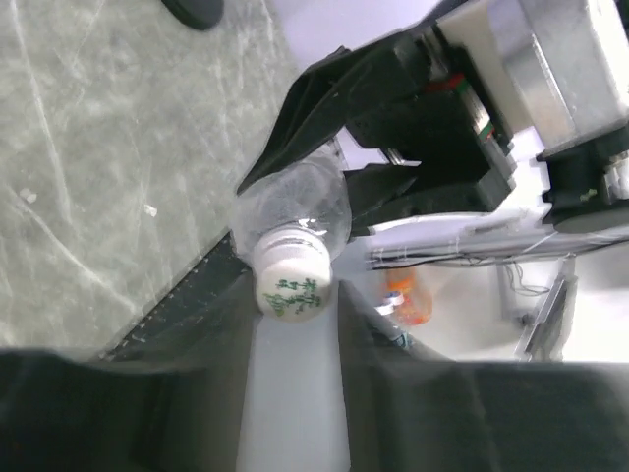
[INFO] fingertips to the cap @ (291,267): 1.4 cm
